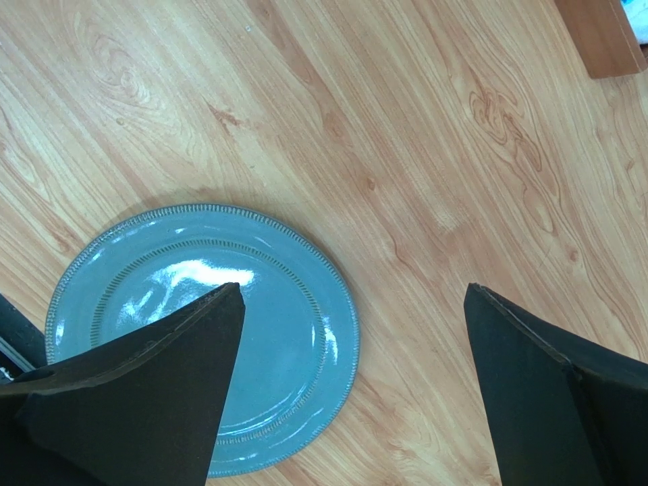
### Compared with the wooden tray at 603,40, is the spot at pixel 608,385 closer to the camera? True or false?
true

### More than 50 centimeters between the camera and the grey-blue plate at 300,268? True or false?
false

### The spot at pixel 164,266 and the wooden tray at 603,40: distance?
33.8 centimeters

### Tell me: the spot at pixel 116,125 or the spot at pixel 445,300, which is nearer the camera?
the spot at pixel 116,125

### I want to know how far the spot at pixel 182,70 is from the camera.
29.2 centimeters

